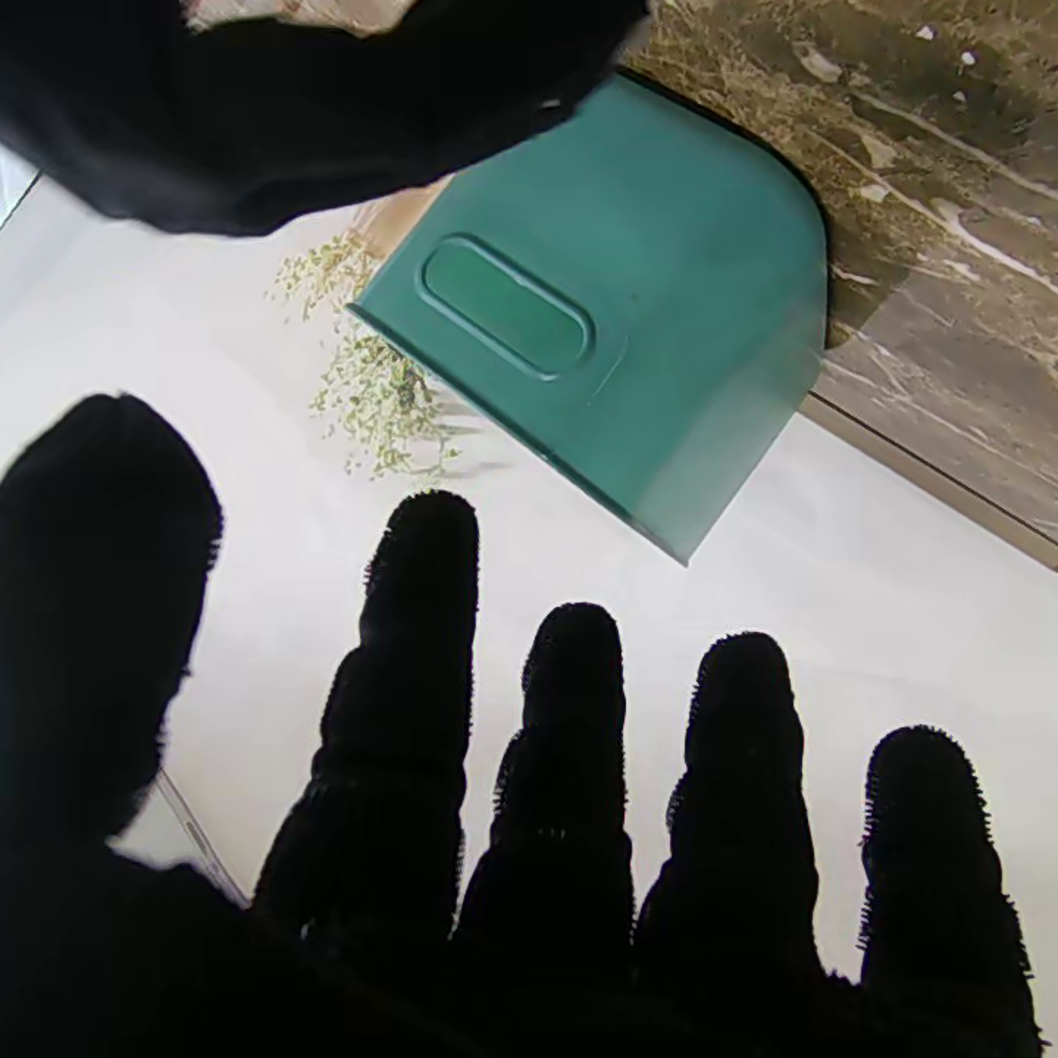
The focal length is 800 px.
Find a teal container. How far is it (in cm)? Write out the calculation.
Position in the image: (598, 288)
Edge pixels: (517, 436), (745, 138)
Apparent span = √((745 - 517)² + (436 - 138)²) = 375 px
Physical span ≈ 14.3 cm
Depth = focal length · physical span / apparent span = 800 · 14.3 / 375 = 30.5 cm
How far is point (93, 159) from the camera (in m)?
0.141
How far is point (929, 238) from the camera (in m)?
0.284
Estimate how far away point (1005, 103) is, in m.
0.206
